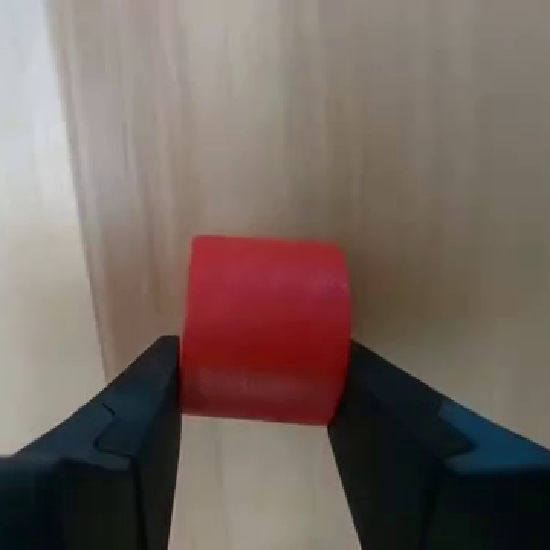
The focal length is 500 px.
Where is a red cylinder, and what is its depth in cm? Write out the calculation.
Location: (269, 307)
Edges: (259, 419), (274, 240)
Size in pixels = √((274 - 259)² + (419 - 240)²) = 180 px
Actual size ≈ 3.4 cm
Depth = focal length × actual size / size in pixels = 500 × 3.4 / 180 = 9.4 cm
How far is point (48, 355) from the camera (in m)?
0.11
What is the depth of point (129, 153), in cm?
10.3
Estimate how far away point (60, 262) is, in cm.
10.9
